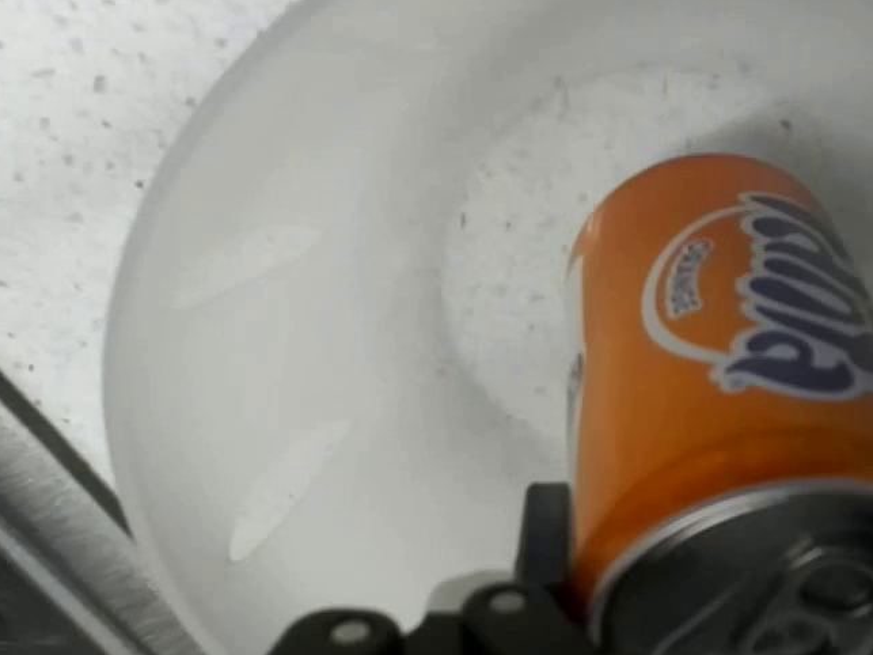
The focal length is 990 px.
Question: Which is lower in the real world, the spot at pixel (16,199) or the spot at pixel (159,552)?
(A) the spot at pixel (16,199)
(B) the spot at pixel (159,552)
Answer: A

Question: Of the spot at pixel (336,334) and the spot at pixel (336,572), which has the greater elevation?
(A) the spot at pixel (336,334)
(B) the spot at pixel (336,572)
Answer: B

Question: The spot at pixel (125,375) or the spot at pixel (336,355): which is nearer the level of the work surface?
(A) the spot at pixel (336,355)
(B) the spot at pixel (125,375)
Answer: A

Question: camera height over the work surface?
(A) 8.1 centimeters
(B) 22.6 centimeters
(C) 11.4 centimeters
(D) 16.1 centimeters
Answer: B

